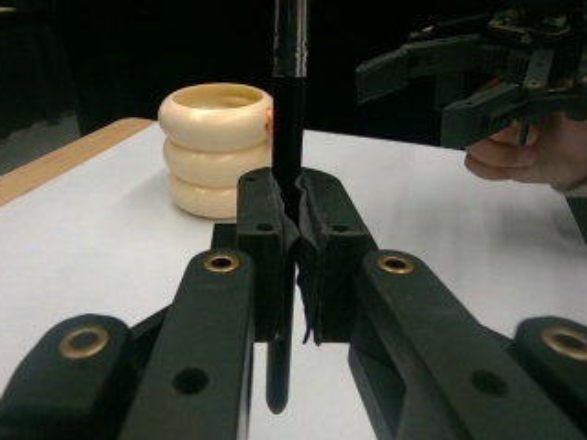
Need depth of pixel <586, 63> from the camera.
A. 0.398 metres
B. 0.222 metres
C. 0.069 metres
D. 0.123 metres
B
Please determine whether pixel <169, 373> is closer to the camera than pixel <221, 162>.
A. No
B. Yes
B
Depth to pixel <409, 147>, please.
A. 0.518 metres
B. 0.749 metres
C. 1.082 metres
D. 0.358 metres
A
